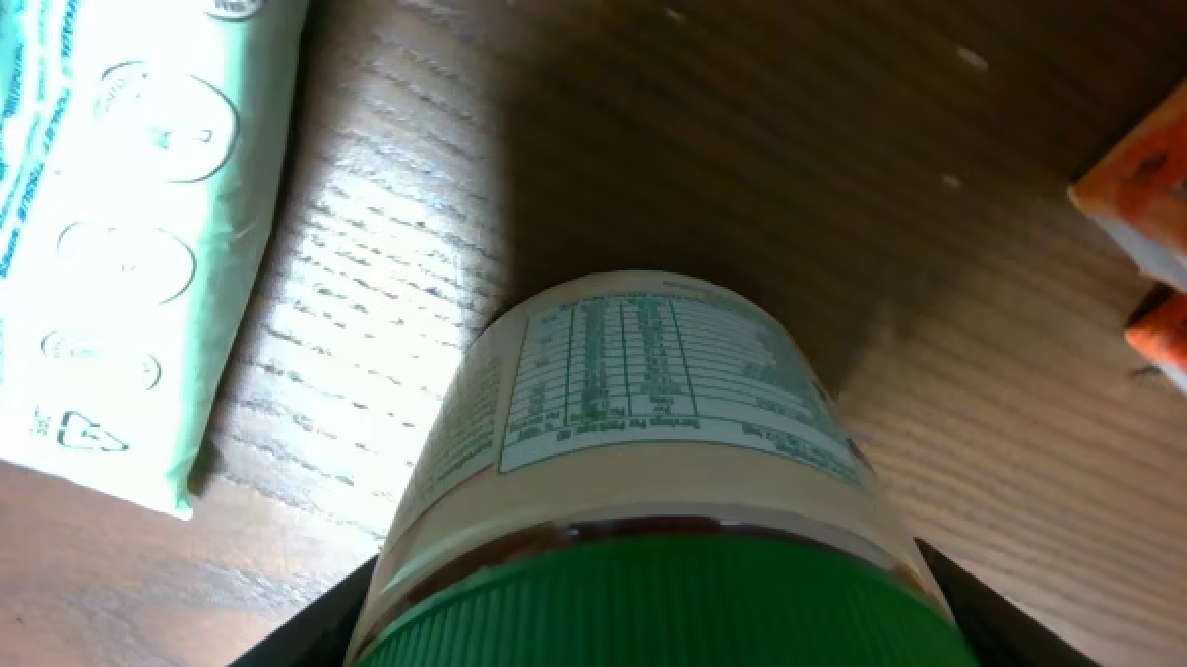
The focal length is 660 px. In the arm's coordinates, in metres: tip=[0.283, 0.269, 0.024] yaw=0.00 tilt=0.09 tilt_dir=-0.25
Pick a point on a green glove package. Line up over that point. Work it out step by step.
Green glove package: pixel (143, 82)
Where the gripper would land: (624, 463)
Offset right in the image ≈ -0.048 m
Offset up in the image ≈ 0.070 m
Image right, in the arm's axes = (cos(yaw), sin(yaw)) = (cos(0.00), sin(0.00)) = (1.000, 0.000)
Image up, in the arm's axes = (-sin(yaw), cos(yaw)) = (0.000, 1.000)
Move = offset right · image right + offset up · image up = -0.048 · (1.000, 0.000) + 0.070 · (0.000, 1.000) = (-0.048, 0.070) m
Target = tip + move = (0.283, 0.269) + (-0.048, 0.070) = (0.235, 0.339) m
Distance to move = √((-0.048)² + 0.070²) = 0.085 m
Lined up already (within 0.02 m)? 0.085 ≥ 0.02, so no
